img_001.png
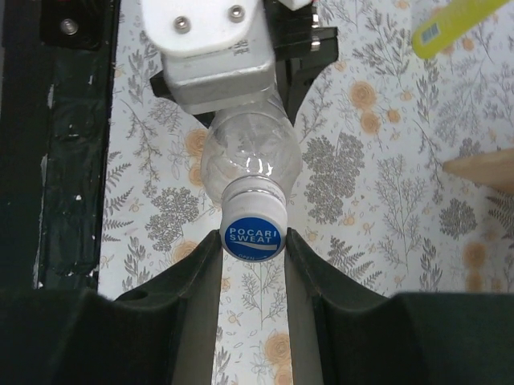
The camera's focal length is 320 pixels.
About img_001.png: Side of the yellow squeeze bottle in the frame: right.
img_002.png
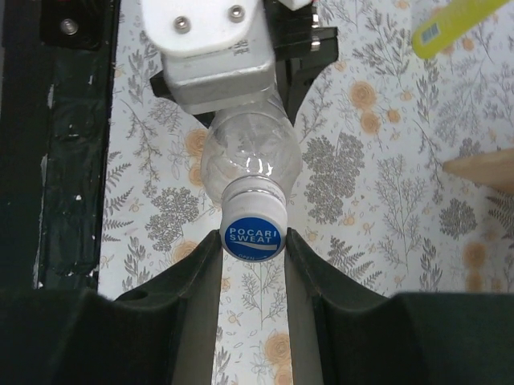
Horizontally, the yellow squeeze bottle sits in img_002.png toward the right.
